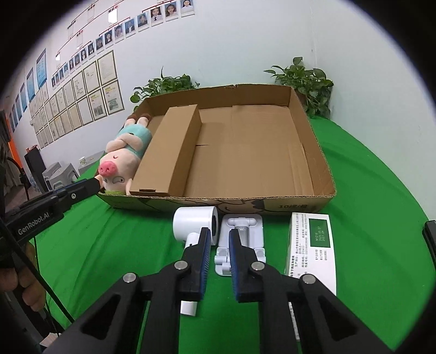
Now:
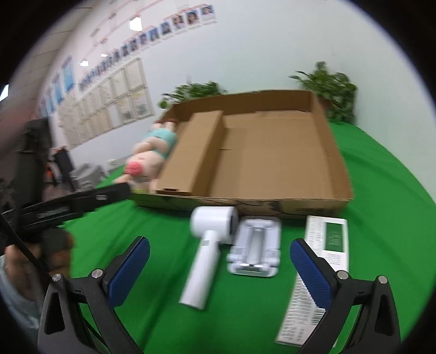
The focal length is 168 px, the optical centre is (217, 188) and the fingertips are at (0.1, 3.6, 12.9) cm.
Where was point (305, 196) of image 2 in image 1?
[288, 194]
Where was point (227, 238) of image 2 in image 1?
[212, 239]
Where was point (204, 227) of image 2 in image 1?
[187, 230]
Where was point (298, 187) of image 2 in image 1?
[278, 183]
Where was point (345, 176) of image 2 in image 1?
[328, 172]
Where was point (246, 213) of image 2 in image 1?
[227, 211]
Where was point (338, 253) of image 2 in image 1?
[325, 248]
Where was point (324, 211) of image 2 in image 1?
[307, 208]
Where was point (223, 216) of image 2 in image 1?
[206, 217]
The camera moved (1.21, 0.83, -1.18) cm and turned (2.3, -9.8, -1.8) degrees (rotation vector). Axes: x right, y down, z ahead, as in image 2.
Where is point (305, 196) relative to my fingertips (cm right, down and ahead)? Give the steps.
In image 1: (288, 194)
Lens distortion: too large to triangulate
Depth by eye ≈ 25.8 cm
Right of the camera ≈ 14.9 cm
Down from the camera ≈ 1.4 cm
From the fingertips = (right, down, depth) − fingertips = (14.9, 1.4, 25.8) − (0.1, 3.6, 12.9) = (14.8, -2.2, 12.9) cm
Between the fingers? no
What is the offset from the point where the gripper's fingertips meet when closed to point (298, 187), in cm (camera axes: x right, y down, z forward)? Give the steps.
In image 1: (278, 183)
Lens distortion: too large to triangulate
Depth by eye ≈ 27.2 cm
Right of the camera ≈ 14.3 cm
Down from the camera ≈ -0.2 cm
From the fingertips = (right, down, depth) − fingertips = (14.3, -0.2, 27.2) − (0.1, 3.6, 12.9) = (14.2, -3.8, 14.3) cm
Between the fingers? no
